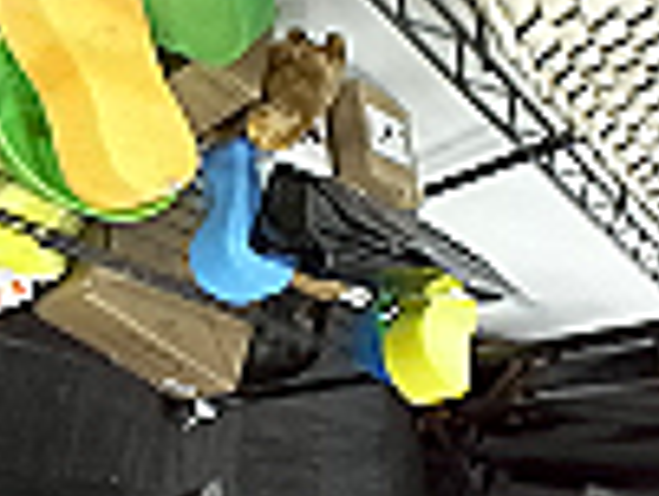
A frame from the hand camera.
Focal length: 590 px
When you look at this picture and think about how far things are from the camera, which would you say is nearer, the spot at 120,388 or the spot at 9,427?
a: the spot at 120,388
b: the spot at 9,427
b
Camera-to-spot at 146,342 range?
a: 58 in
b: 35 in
b
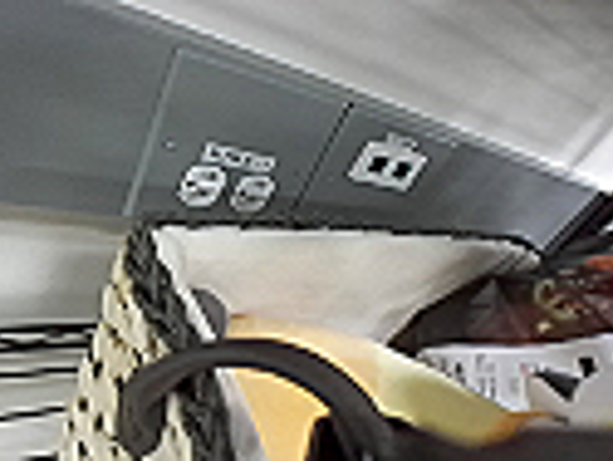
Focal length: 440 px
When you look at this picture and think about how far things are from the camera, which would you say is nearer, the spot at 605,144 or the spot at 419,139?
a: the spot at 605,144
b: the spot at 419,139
b
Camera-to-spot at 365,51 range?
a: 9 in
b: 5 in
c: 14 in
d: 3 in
c
